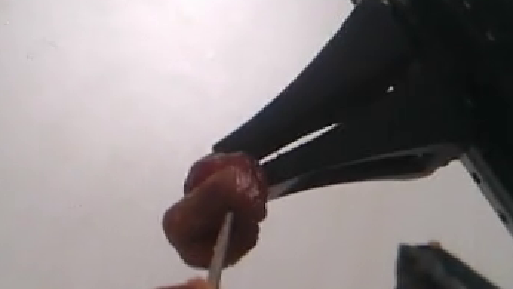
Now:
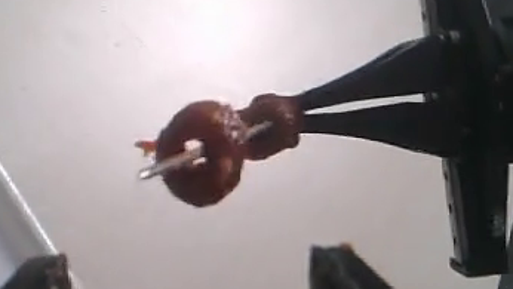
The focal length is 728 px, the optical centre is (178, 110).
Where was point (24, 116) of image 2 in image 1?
out of view
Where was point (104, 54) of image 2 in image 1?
[10, 74]
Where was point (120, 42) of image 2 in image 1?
[28, 55]
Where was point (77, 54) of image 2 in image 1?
out of view
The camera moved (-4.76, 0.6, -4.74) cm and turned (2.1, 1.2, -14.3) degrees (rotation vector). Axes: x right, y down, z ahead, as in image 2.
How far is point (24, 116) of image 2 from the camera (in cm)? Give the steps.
Same point in image 1: out of view, so can't triangulate
Depth by eye ≈ 38.1 cm
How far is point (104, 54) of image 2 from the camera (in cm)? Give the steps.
Same point in image 1: (10, 74)
Lens distortion: small
With the camera's turn undone = (10, 74) rotated by (-2.1, -1.2, 14.3) degrees = (5, 58)
Shift in x = 5 - 104 = -99 px
Pixels from centre = 5 - 178 = -173 px
Depth = (focal length * move right - pixels from centre * move ahead) / shift = (728 * (-4.76) - (-173) * (-4.74)) / (-99) = (-3465.28 - 820.02) / (-99) = -4285.3 / (-99) = 43.3 cm
